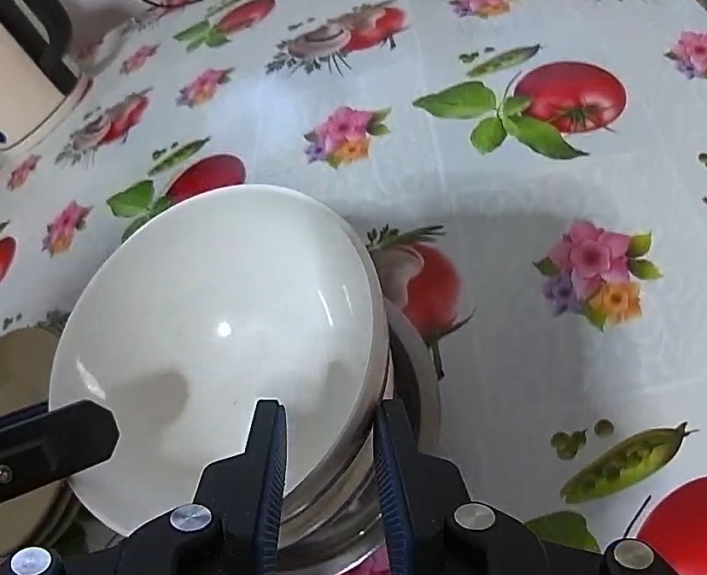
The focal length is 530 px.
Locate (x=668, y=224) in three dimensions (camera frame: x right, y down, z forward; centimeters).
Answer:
(15.2, -3.0, 21.9)

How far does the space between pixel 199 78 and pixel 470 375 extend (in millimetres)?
367

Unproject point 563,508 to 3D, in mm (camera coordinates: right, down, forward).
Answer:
(82, 85, 178)

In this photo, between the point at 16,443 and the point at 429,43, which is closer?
the point at 16,443

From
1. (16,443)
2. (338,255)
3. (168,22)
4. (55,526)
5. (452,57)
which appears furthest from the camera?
(168,22)

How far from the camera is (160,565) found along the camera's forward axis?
0.216ft

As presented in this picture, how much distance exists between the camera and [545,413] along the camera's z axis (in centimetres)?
20.0

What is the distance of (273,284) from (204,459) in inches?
2.48

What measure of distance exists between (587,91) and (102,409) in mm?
296

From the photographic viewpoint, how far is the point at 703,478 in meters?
0.162

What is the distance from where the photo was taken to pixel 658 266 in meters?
0.211

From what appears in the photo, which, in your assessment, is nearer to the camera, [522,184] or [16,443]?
[16,443]

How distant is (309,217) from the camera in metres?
0.156

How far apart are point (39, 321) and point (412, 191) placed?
0.284 metres

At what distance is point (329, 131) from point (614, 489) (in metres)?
0.265

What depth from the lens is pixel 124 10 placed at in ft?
2.122

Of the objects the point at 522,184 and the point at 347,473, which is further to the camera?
the point at 522,184

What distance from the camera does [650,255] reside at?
215 mm

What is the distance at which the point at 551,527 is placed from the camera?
0.175m

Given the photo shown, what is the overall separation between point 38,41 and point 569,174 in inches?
21.77

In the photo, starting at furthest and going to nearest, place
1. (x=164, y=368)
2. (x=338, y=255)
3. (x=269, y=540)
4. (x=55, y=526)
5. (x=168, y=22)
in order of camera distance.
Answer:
(x=168, y=22) > (x=55, y=526) > (x=164, y=368) > (x=338, y=255) > (x=269, y=540)

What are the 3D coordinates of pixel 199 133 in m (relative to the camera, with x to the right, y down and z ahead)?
(-0.119, -0.120, 0.384)

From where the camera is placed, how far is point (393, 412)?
11.8 centimetres
